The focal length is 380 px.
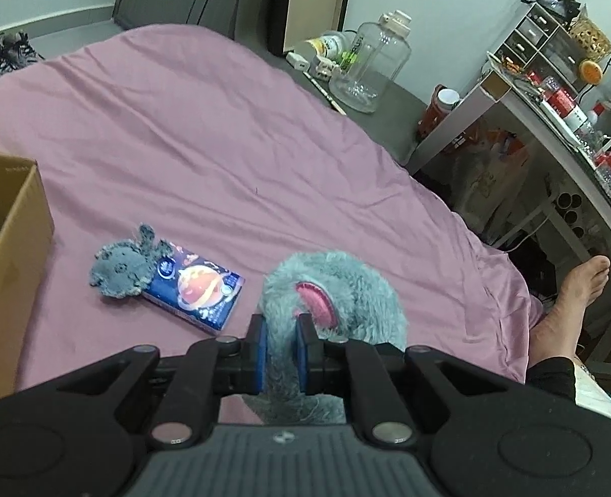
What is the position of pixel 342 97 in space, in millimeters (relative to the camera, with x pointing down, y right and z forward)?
(-307, 78, 723)

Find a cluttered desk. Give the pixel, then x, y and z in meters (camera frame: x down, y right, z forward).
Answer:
(590, 123), at (-0.246, 0.592, 0.578)

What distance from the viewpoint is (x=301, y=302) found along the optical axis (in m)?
0.148

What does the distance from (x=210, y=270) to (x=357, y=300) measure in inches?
6.83

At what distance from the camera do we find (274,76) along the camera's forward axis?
1.887 feet

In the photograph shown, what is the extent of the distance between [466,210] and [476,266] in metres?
0.408

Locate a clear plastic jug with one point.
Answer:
[375,57]

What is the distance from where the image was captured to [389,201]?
1.664 ft

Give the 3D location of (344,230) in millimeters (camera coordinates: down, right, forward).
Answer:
(-21, 46, 441)

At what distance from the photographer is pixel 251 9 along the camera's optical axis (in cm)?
65.7

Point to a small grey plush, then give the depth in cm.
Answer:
[122,267], 26.3 cm

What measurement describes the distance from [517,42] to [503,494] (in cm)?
90.6

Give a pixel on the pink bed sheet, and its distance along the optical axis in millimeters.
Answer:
(211, 138), 426 millimeters

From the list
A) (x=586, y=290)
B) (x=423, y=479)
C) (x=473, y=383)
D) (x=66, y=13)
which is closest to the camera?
(x=423, y=479)

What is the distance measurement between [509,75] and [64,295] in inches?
26.99

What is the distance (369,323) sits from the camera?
0.148 m

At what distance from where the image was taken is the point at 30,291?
210mm

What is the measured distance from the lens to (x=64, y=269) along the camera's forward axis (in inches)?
10.31

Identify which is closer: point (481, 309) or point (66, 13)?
point (481, 309)

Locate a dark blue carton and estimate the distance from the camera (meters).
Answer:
[201, 290], 0.285 meters

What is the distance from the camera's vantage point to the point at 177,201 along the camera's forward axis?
349mm

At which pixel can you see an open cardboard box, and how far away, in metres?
(14,229), 0.177 metres

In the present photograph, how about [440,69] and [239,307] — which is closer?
[239,307]
